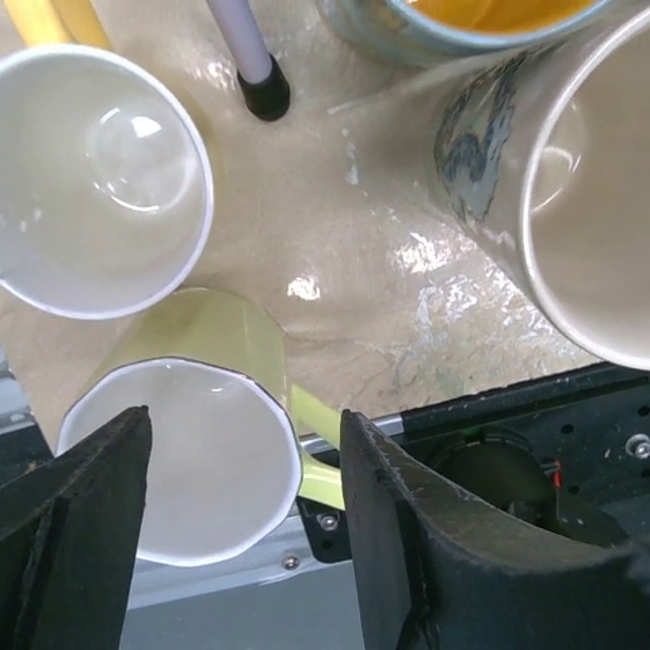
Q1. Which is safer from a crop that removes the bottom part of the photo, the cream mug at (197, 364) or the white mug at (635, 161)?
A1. The white mug.

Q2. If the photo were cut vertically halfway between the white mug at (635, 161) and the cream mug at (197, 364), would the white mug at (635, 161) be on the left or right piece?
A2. Right.

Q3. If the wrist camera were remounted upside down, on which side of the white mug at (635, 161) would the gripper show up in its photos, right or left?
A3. Right.

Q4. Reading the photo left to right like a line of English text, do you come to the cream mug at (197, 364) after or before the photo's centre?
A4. Before.

